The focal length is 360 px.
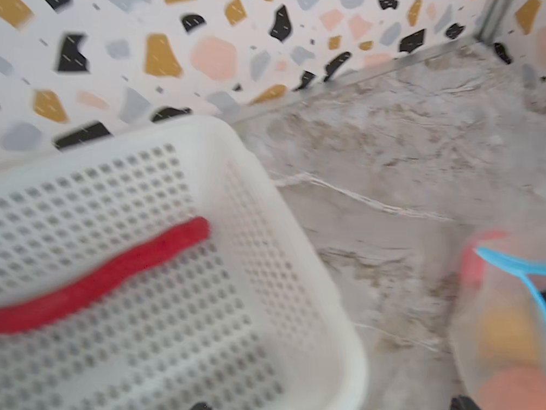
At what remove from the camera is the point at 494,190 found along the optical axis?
1.379ft

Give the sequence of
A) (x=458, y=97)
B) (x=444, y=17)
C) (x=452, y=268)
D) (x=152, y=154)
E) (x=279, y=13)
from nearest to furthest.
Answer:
(x=152, y=154) < (x=452, y=268) < (x=279, y=13) < (x=458, y=97) < (x=444, y=17)

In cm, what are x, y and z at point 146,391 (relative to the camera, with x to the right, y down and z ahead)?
(-9.9, 14.2, 31.3)

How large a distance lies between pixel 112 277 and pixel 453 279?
1.082 ft

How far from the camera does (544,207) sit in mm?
404

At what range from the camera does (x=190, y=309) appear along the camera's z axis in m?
0.349

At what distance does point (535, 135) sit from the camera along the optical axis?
1.550 feet

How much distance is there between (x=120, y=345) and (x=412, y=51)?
0.576 meters

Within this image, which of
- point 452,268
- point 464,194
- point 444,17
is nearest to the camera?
point 452,268

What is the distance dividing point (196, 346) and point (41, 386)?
0.390 ft

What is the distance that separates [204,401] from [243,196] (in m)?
0.161

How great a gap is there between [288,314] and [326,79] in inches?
15.06

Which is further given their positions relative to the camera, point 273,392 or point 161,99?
point 161,99

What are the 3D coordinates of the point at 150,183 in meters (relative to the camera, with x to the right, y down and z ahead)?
(-0.106, -0.017, 0.352)

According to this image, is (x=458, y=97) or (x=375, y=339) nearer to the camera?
(x=375, y=339)

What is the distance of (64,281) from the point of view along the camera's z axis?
1.211ft

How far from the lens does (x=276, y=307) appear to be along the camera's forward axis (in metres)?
0.314

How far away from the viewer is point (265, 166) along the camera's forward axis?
445mm

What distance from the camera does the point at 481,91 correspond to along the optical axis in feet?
1.715

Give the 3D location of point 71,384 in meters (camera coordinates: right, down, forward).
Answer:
(-0.157, 0.135, 0.320)

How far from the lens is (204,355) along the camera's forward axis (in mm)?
327

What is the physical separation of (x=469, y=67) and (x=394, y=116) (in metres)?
0.185

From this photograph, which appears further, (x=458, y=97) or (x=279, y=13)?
(x=458, y=97)
